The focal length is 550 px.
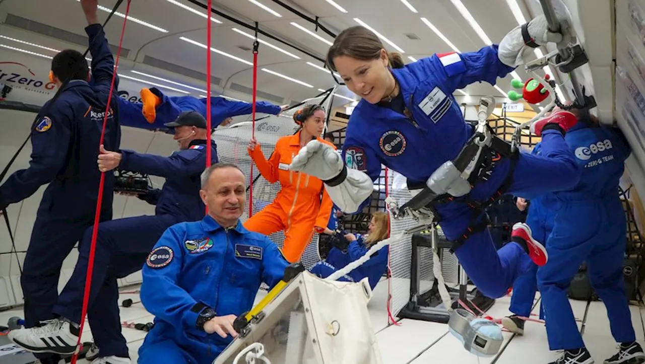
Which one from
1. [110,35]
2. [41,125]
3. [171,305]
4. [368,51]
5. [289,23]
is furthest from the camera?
[289,23]

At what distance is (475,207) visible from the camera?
2.77 metres

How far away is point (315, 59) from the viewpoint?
9859 mm

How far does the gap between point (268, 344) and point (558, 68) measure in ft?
5.69

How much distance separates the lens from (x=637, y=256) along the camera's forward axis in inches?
256

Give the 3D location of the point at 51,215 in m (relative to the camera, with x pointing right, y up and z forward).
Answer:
(-1.62, -0.20, 3.25)

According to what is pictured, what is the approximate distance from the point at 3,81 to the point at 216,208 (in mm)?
4017

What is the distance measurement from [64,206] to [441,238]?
3.43 metres

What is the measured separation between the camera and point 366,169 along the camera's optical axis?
2553mm

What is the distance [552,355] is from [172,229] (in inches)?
119

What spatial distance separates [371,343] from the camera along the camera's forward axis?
6.29 feet

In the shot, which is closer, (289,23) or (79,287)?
(79,287)

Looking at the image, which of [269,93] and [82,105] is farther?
[269,93]

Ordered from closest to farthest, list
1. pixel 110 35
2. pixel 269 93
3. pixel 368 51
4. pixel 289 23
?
pixel 368 51, pixel 110 35, pixel 289 23, pixel 269 93

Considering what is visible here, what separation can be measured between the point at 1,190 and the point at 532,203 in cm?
381

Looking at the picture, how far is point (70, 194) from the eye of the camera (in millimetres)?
3295

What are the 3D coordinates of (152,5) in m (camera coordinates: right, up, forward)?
(-2.00, 2.08, 6.43)

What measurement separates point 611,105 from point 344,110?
402 inches

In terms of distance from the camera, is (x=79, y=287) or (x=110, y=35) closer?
(x=79, y=287)

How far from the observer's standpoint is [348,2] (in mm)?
7379

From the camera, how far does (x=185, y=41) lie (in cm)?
770

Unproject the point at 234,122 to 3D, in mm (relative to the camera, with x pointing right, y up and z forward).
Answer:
(-1475, 998, 9164)

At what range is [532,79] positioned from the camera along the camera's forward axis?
346cm
